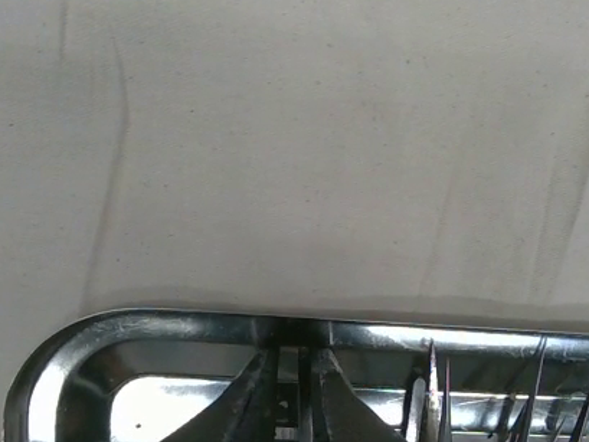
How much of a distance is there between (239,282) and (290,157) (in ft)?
0.116

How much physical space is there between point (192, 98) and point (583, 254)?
111 mm

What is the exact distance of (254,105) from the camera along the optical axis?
144 mm

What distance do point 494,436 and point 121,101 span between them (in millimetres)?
135

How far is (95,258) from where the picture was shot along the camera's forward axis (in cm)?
14.8

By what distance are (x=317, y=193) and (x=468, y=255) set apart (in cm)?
4.4

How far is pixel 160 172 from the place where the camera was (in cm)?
14.6

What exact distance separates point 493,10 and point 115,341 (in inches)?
5.03

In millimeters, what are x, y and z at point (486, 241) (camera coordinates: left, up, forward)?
(-51, -5, 147)

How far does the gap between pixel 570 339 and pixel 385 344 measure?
5.2 centimetres

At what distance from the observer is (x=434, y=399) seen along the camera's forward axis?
5.91 inches

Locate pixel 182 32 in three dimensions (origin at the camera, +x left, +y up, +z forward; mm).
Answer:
(27, 46, 142)

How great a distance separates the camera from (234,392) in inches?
4.42

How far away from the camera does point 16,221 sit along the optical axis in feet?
0.484

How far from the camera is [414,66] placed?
0.143m

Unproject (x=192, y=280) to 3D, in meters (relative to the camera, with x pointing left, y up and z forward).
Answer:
(0.027, -0.016, 0.149)

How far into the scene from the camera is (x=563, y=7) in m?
0.141

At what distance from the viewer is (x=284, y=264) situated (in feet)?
0.486
